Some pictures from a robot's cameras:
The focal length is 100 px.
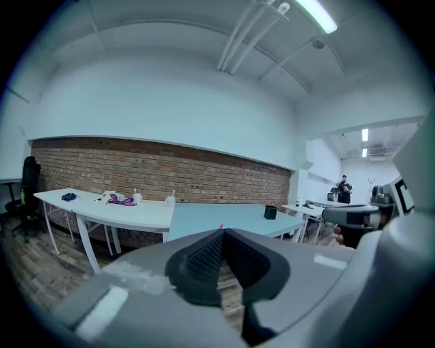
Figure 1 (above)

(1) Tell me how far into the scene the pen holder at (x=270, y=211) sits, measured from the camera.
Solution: 33.2 inches
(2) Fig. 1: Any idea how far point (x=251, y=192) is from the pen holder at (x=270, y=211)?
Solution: 25.4 inches
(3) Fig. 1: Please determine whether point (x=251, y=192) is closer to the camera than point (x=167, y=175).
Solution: no
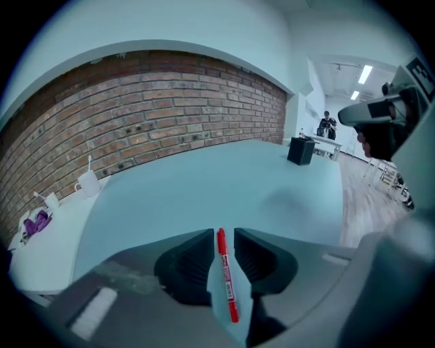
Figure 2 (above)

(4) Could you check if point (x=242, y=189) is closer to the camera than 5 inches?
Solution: no
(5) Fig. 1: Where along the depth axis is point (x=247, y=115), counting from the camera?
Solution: 50.8 inches
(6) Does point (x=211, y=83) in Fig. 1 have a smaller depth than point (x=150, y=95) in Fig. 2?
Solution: no
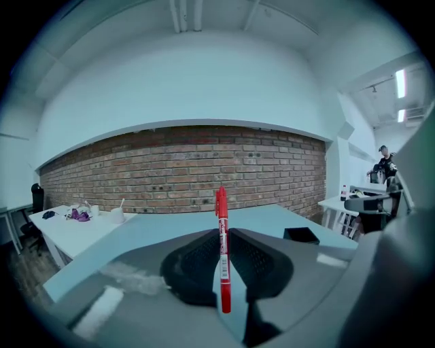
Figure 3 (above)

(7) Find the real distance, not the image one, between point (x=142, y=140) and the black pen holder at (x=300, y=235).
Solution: 42.3 inches
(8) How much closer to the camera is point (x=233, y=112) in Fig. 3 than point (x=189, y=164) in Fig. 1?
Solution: 21.2 inches
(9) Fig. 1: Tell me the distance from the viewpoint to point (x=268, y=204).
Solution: 63.8 inches
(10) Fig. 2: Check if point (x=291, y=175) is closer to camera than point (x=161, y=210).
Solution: no
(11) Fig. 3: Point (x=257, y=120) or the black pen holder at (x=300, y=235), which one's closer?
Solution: the black pen holder at (x=300, y=235)
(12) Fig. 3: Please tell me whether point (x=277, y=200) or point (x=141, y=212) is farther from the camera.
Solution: point (x=277, y=200)
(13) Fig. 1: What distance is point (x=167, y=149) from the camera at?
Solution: 42.0 inches
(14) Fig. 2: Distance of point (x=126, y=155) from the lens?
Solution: 17.8 inches
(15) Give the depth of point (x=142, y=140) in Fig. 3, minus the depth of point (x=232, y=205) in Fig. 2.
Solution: 17.2 inches
